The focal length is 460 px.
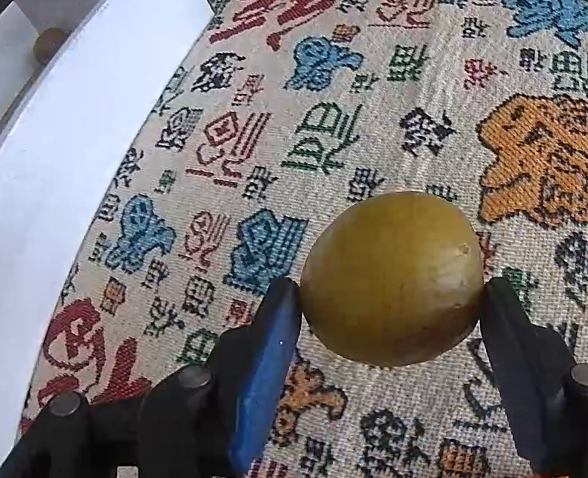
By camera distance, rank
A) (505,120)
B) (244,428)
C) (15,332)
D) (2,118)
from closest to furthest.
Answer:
(244,428)
(505,120)
(15,332)
(2,118)

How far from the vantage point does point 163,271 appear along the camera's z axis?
27.8 cm

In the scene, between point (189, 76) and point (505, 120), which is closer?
point (505, 120)

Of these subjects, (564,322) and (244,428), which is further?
(564,322)

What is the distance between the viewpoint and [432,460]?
175 millimetres

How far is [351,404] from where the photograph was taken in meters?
0.200

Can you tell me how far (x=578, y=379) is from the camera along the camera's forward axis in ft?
0.215

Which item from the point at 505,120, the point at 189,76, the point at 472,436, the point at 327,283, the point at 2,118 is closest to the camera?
the point at 327,283

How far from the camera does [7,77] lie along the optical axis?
48.2 centimetres

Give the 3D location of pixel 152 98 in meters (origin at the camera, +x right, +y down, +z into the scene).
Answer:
(-0.123, -0.113, 0.360)

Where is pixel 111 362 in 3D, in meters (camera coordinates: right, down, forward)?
(-0.116, 0.079, 0.263)

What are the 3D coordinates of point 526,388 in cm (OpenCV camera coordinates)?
(4.0, 2.9, 7.1)

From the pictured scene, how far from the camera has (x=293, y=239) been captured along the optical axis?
252mm

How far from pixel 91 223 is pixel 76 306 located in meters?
0.067

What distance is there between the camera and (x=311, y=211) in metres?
0.256

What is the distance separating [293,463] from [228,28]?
350mm

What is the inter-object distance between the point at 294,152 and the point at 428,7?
6.13 inches

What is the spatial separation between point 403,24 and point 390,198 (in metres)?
0.246

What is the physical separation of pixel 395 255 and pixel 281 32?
304 millimetres

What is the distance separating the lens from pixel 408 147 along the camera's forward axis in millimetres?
248

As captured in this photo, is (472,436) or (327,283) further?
(472,436)

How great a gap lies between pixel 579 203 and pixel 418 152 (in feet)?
0.307

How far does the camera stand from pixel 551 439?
6.1 cm
